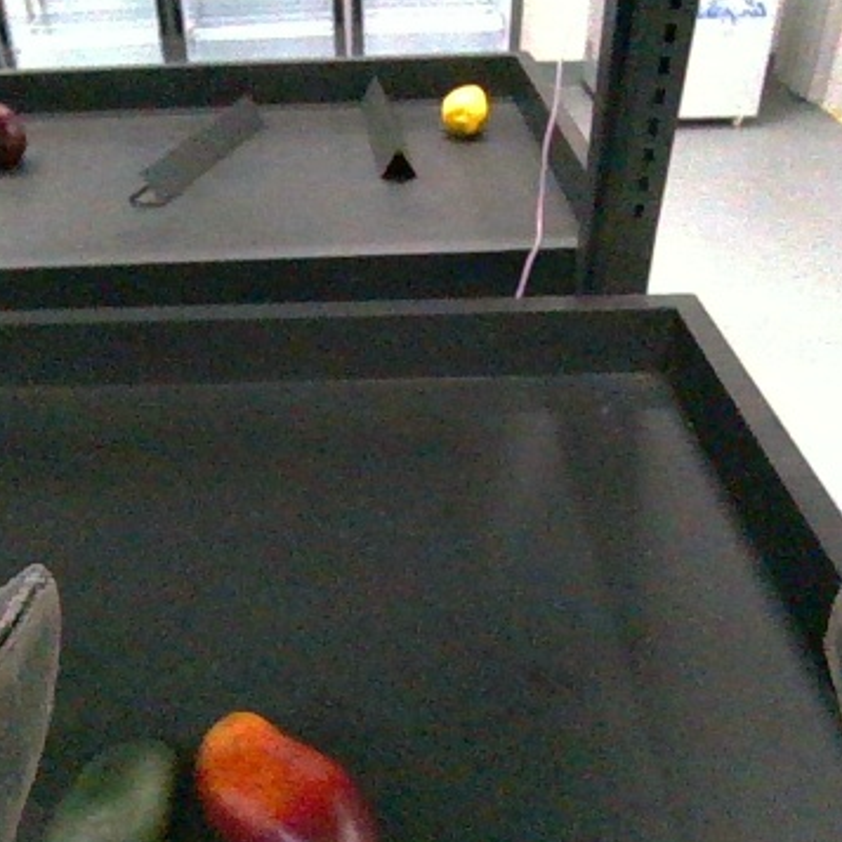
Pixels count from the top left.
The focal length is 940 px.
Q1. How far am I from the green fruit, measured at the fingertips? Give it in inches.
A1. The separation between the fingertips and the green fruit measures 16.8 inches.

